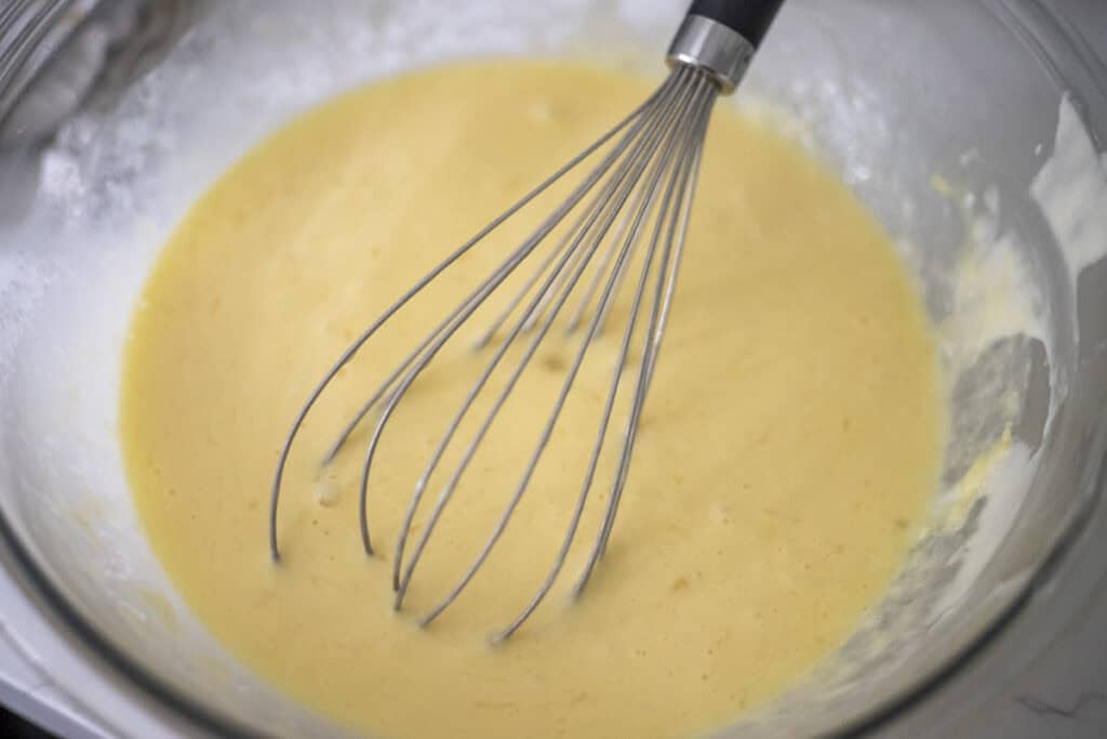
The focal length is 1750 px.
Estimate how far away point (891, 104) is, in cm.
56.5
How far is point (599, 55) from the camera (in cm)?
60.4
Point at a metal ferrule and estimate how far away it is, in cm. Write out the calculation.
Position in the image: (711, 50)
Opposite edges: (677, 33), (748, 67)
Apparent size = √((748 − 677)² + (67 − 33)²) = 79 px
True size ≈ 2.1 cm
Distance from the camera = focal length × true size / apparent size = 1750 × 2.1 / 79 = 46.5 cm
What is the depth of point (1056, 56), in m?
0.49
